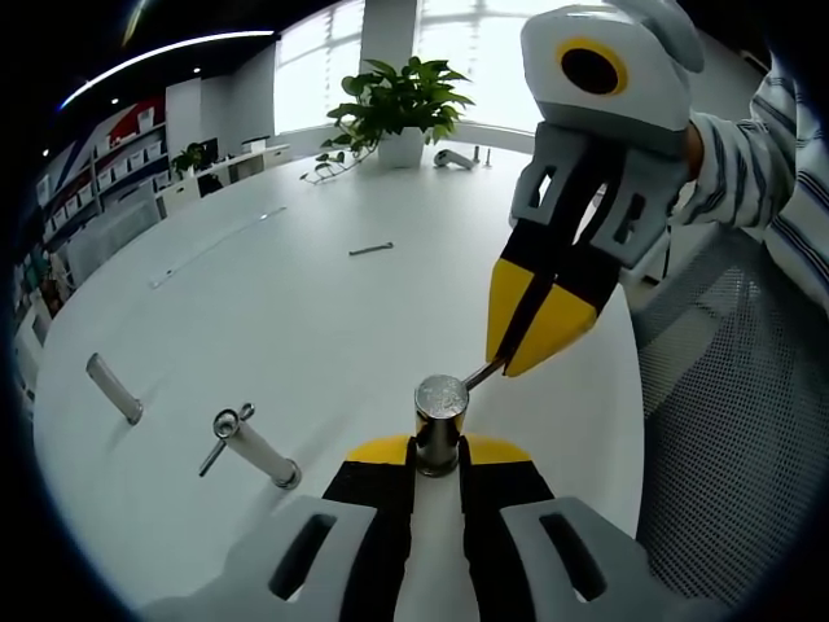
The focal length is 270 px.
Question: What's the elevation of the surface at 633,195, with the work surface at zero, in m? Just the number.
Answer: 0.134

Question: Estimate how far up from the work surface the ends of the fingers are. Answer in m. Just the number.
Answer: 0.027

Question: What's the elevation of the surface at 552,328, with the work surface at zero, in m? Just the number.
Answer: 0.078

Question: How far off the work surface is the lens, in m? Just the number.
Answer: 0.147

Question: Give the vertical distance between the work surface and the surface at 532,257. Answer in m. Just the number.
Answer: 0.094

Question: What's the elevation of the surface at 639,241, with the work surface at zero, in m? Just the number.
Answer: 0.119

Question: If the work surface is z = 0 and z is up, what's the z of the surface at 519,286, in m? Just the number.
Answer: 0.084

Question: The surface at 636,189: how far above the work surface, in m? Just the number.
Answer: 0.137

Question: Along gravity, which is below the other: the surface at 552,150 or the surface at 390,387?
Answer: surface at 390,387

